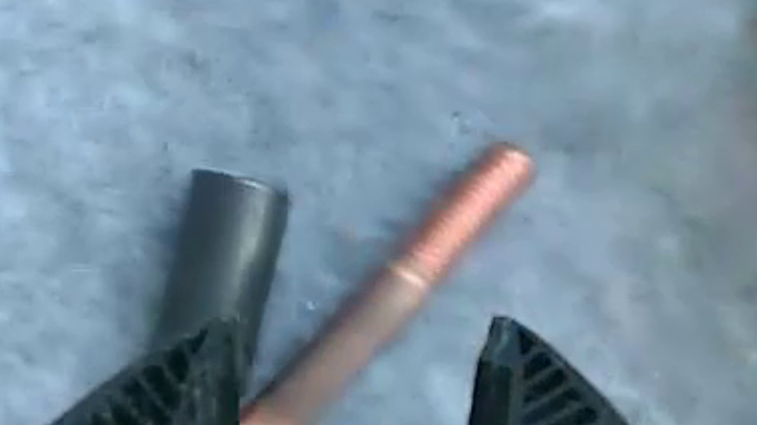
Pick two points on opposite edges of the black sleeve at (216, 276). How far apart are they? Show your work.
Physical size ≈ 1.7 cm
Edge pixels: (170, 265), (269, 290)
Size in pixels = √((269 − 170)² + (290 − 265)²) = 102 px
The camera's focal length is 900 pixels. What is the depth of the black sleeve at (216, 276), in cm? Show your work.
Distance = focal length × physical size ÷ size in pixels = 900 × 1.7 ÷ 102 = 15.0 cm
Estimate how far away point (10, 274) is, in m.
0.161
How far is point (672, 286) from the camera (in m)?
0.155
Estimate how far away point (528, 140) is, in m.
0.159
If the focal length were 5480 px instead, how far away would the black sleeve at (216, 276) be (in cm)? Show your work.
Distance = focal length × physical size ÷ size in pixels = 5480 × 1.7 ÷ 102 = 91.3 cm
